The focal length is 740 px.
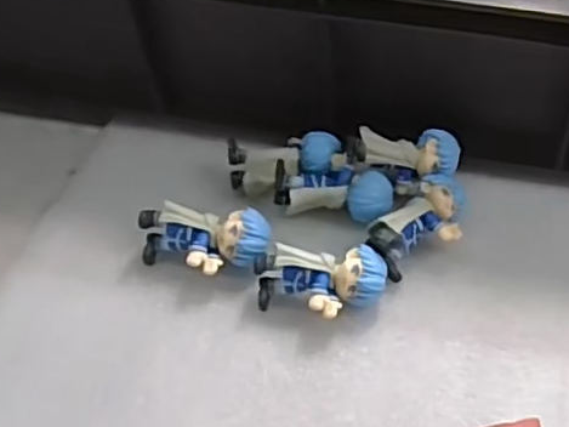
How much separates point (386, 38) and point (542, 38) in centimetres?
8.1

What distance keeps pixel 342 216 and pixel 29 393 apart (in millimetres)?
170

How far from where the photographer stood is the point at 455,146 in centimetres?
40.2

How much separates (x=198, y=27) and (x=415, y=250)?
6.63 inches

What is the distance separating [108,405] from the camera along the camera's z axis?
0.368 meters

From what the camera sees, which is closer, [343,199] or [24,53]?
[343,199]

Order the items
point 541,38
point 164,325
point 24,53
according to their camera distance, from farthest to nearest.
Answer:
point 24,53 > point 164,325 > point 541,38

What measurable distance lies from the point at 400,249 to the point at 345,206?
0.147 feet

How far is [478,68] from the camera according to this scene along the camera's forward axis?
383 mm

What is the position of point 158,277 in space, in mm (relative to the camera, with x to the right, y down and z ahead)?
(-62, 32, 407)

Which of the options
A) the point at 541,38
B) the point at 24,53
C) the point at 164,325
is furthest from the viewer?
the point at 24,53

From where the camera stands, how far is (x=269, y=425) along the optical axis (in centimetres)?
35.0

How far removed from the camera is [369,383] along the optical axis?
35.5cm

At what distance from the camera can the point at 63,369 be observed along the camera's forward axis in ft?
1.256

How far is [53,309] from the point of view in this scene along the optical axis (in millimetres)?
405

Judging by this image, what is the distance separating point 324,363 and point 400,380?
0.038m

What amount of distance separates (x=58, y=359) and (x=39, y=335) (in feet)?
0.060

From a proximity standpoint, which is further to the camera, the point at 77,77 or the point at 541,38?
the point at 77,77

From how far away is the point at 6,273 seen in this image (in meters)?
0.423

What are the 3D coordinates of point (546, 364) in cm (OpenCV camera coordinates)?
(12.8, 7.5, 35.0)

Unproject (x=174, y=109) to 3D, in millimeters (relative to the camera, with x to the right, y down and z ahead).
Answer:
(-63, -63, 464)

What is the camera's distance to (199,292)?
397mm

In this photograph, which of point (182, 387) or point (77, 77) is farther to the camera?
point (77, 77)
